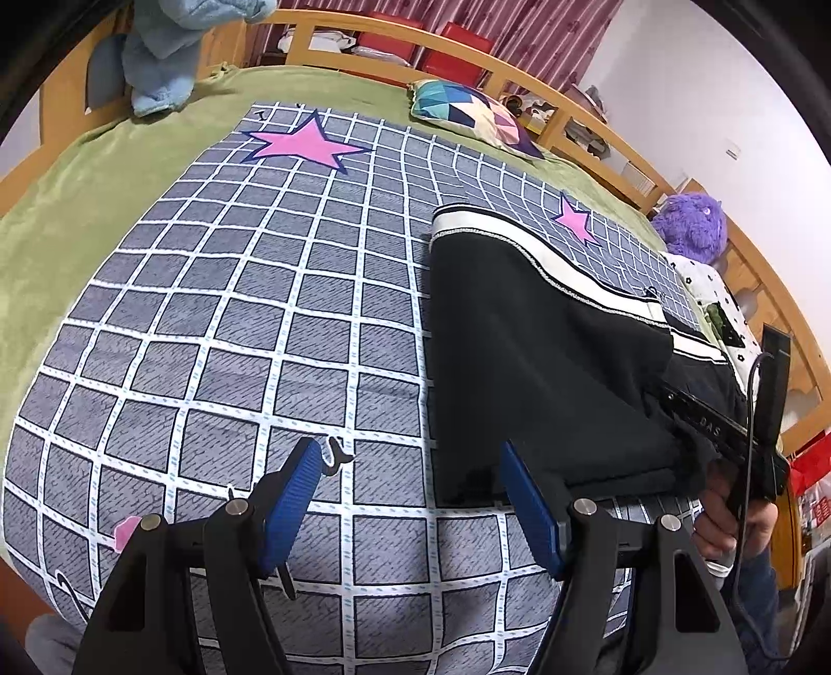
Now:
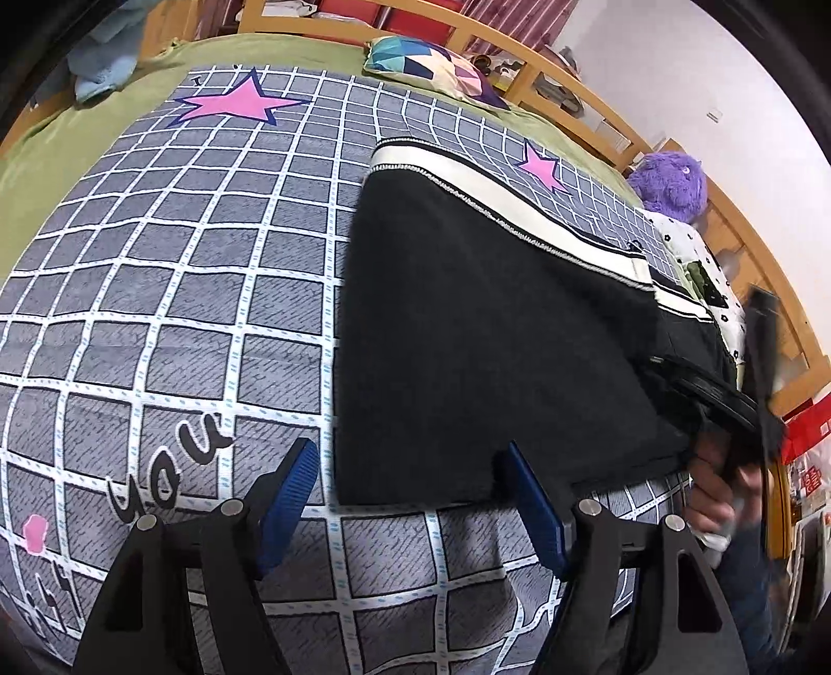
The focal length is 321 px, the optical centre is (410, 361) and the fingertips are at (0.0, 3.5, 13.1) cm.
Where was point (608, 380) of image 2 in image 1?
[625, 413]
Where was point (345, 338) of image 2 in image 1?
[436, 379]
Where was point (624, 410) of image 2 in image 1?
[640, 443]
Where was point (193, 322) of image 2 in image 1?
[312, 361]
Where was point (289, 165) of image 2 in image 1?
[366, 218]
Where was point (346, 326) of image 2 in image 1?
[435, 370]
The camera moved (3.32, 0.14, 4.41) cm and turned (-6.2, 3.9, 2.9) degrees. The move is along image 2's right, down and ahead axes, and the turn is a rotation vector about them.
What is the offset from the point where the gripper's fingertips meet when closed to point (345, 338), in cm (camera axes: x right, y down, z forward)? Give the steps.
Match in image 1: (436, 379)
Lens distortion: small
Without the rotation = (436, 379) rotated by (6.2, -3.9, -2.9) degrees = (414, 343)
Parallax in x = 414 - 345 = 69 px
Pixels from centre = 414 - 410 = 4 px
Depth = (focal length * move right - pixels from centre * move ahead) / parallax = (321 * 3.32 - 4 * 4.41) / 69 = (1065.72 - 17.64) / 69 = 1048.08 / 69 = 15.2 cm
Right of the camera = (x - centre x) * depth / focal length = (345 - 410) * 15.2 / 321 = -3.1 cm
Down from the camera = (y - centre y) * depth / focal length = (338 - 361) * 15.2 / 321 = -1.1 cm
Offset = (right, down, depth) - fingertips = (-3.1, -1.1, 15.2) - (0.0, 3.5, 13.1) = (-3.1, -4.6, 2.1) cm
Between the fingers? no
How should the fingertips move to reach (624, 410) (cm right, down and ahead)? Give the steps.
Match in image 1: (640, 443)
Lens distortion: too large to triangulate
Depth by eye ~ 18.8 cm
Right of the camera ~ 15.1 cm
Down from the camera ~ 3.5 cm
Offset = (right, down, depth) - fingertips = (15.1, 3.5, 18.8) - (0.0, 3.5, 13.1) = (15.1, 0.0, 5.7) cm
Between the fingers? no
